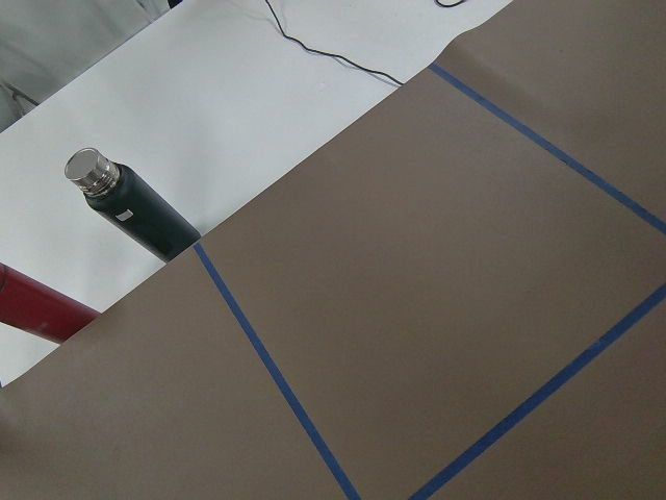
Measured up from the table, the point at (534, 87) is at 0.0 cm.
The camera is 49.1 cm above the table.
